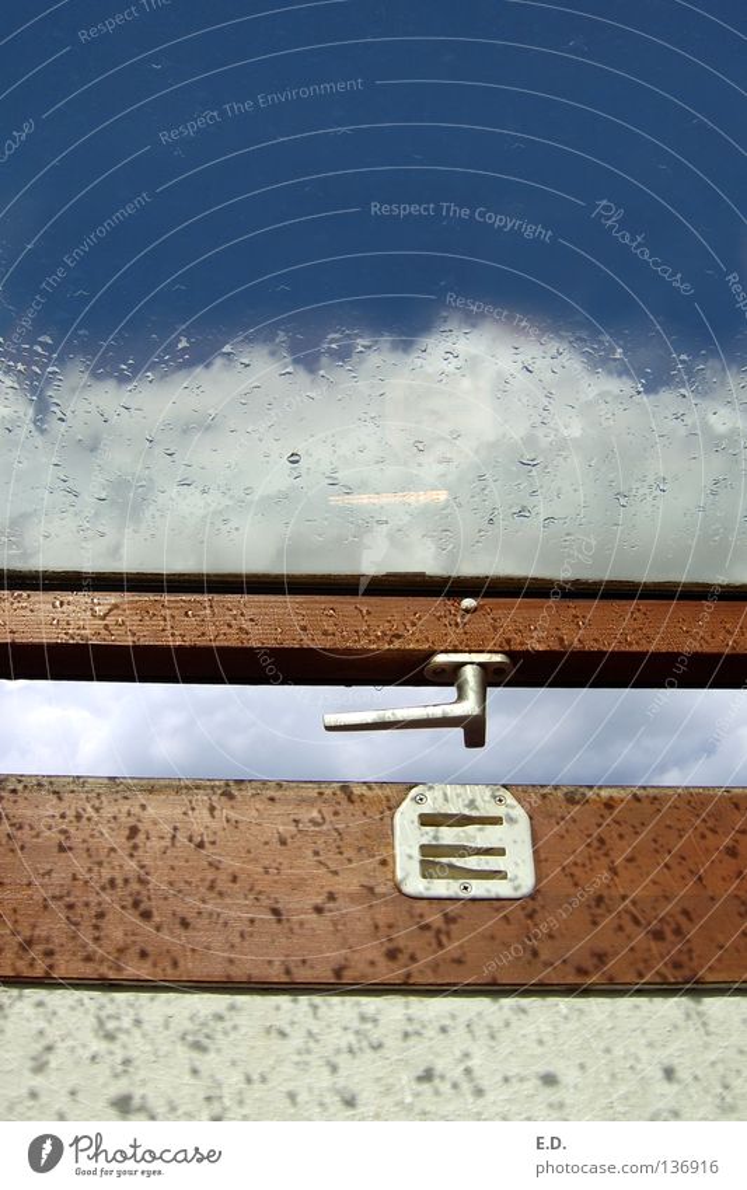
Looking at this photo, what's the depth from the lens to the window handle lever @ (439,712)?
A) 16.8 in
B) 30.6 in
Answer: B)
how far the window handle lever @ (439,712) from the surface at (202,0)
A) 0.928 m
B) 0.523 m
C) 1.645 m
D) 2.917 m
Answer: B)
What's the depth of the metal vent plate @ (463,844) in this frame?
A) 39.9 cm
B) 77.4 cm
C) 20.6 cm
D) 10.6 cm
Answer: B)
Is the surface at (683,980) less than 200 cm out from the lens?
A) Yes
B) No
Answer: A)
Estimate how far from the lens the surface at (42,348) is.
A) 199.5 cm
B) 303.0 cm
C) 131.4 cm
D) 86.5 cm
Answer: D)
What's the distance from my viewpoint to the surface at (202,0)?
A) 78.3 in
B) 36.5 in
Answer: B)
